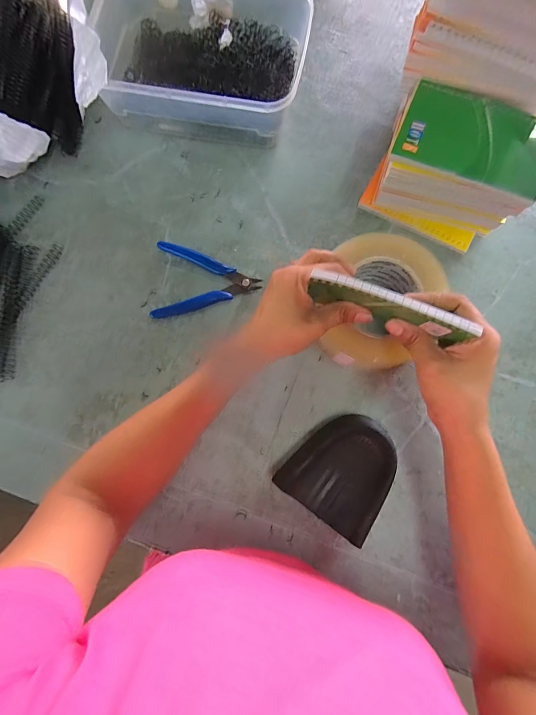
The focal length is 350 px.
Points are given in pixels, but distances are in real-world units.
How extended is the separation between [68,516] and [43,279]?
0.272 meters

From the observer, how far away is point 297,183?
1.357 ft

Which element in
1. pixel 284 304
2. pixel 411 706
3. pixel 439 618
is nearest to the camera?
pixel 411 706

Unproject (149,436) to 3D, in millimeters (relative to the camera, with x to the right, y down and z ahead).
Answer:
(-102, 69, 299)

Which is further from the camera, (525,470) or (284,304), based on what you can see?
(525,470)

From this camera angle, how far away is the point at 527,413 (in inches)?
14.22

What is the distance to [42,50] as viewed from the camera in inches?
15.91

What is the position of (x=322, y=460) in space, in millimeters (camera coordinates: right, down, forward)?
(54, 102, 343)

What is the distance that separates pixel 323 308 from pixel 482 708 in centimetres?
32.9

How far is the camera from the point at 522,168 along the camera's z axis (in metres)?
0.302

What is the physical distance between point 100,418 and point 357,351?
0.285 meters

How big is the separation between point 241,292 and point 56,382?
225 millimetres

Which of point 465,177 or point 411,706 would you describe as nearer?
point 411,706

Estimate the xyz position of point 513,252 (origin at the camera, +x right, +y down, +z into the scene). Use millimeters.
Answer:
(278, -119, 391)

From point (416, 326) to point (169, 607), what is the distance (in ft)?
0.863

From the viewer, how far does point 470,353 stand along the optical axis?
0.263 meters

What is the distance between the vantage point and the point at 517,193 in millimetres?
300

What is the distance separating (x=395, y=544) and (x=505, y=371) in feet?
0.704

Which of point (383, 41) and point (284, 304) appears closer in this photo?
point (284, 304)

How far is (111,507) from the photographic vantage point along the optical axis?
0.959ft

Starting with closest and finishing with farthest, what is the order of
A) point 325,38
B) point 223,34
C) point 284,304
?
point 284,304, point 223,34, point 325,38

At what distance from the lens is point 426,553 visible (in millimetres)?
344

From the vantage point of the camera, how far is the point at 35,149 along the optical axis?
39.1 cm
